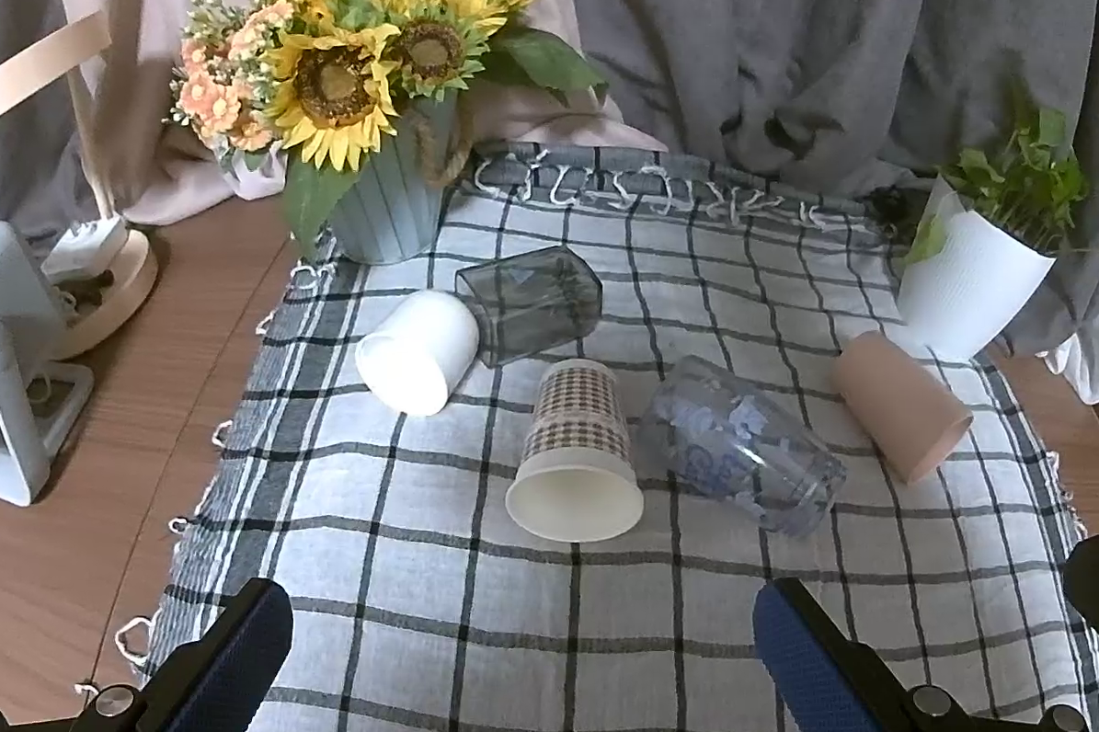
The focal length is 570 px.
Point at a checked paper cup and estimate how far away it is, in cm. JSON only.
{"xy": [576, 456], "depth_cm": 28.9}
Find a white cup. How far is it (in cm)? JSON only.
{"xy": [419, 364], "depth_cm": 35.0}
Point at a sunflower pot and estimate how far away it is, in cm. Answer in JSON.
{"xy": [383, 203], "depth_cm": 43.1}
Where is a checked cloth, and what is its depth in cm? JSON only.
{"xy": [530, 672], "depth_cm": 28.5}
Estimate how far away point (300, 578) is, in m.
0.311
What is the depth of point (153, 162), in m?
0.539
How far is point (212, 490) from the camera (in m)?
0.344
